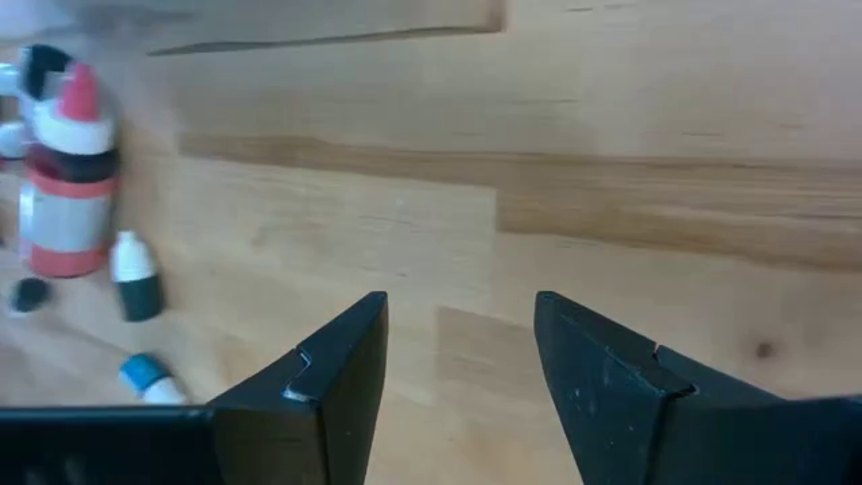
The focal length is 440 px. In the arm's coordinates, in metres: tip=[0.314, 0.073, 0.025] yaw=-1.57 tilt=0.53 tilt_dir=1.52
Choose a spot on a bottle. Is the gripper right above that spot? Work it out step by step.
Bottle: pixel (73, 159)
Where the gripper would land: (518, 272)
Error right in the image ≈ -0.214 m
Error up in the image ≈ 0.023 m
Image right, in the arm's axes = (cos(yaw), sin(yaw)) = (cos(-1.57), sin(-1.57)) = (0.001, -1.000)
Image up, in the arm's axes = (-sin(yaw), cos(yaw)) = (1.000, 0.001)
Move = error right · image right + error up · image up = -0.214 · (0.001, -1.000) + 0.023 · (1.000, 0.001) = (0.023, 0.214) m
New position = tip + move = (0.314, 0.073) + (0.023, 0.214) = (0.337, 0.287) m
Distance to move = √(0.023² + 0.214²) = 0.215 m
Lined up (within 0.02 m)? 0.215 ≥ 0.02, so no
